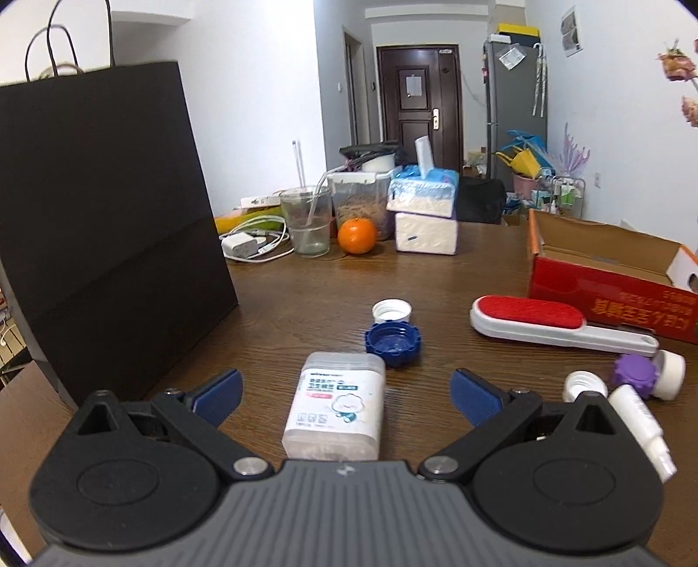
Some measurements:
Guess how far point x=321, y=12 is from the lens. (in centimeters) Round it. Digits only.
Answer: 214
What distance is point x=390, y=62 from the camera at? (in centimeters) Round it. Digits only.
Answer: 383
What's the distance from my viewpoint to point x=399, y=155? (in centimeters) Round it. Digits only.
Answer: 53
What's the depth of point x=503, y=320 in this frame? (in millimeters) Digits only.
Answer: 302
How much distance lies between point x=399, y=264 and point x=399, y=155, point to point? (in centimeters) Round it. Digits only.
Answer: 20
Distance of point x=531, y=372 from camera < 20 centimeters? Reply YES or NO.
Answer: NO
